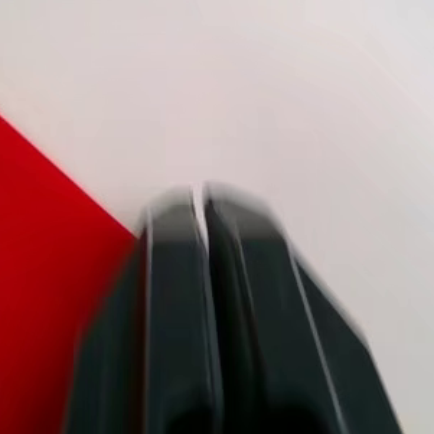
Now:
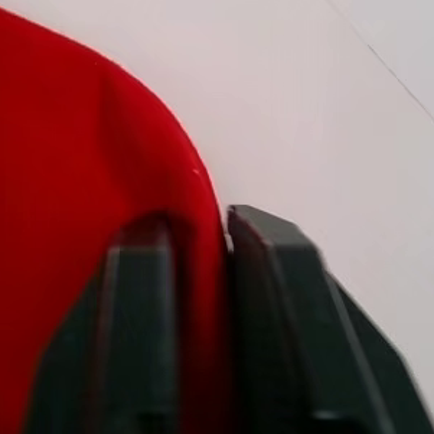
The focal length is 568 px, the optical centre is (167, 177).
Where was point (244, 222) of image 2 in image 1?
on the gripper
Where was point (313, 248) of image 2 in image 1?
on the gripper
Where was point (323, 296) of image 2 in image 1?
on the gripper
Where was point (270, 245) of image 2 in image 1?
on the gripper
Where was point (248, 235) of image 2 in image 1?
on the gripper
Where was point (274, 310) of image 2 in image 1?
on the gripper
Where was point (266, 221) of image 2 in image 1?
on the gripper
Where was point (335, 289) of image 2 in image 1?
on the gripper
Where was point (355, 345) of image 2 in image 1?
on the gripper
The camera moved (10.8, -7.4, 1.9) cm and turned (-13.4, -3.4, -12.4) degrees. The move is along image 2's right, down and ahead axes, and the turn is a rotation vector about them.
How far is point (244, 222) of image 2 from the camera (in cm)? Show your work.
Same point in image 1: it moves with the camera, so can't triangulate
Depth by eye ≈ 7.7 cm
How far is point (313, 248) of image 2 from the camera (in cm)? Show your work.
Same point in image 1: it moves with the camera, so can't triangulate
Depth by eye ≈ 7.1 cm
